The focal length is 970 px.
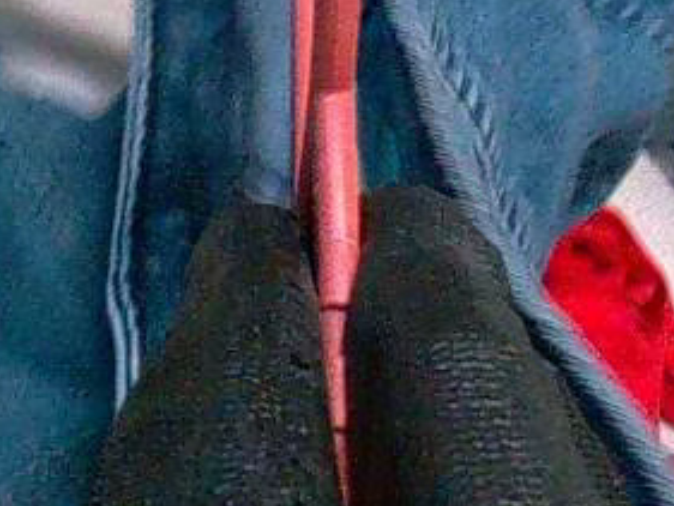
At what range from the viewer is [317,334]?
0.238 feet

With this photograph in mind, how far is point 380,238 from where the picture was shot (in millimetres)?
83

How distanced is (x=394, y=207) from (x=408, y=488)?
0.098 ft

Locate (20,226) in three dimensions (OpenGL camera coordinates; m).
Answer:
(-0.086, 0.007, -0.255)

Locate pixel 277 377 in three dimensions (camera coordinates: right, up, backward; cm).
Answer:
(-0.4, -0.8, -6.5)

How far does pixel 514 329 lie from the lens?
0.239 ft

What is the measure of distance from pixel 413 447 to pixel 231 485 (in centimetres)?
1.3

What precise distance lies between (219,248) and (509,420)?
0.03 metres

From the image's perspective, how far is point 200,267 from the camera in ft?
0.27

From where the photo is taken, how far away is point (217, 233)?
0.09 m

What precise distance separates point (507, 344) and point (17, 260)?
0.670ft

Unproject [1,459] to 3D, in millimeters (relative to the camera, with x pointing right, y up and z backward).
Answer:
(-75, -46, -215)

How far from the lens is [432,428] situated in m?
0.06

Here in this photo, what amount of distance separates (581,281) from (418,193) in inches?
15.28

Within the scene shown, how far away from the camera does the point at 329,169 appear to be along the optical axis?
8.8cm

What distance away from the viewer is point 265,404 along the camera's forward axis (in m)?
0.06

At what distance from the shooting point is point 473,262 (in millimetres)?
80

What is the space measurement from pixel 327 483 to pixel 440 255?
0.080 feet
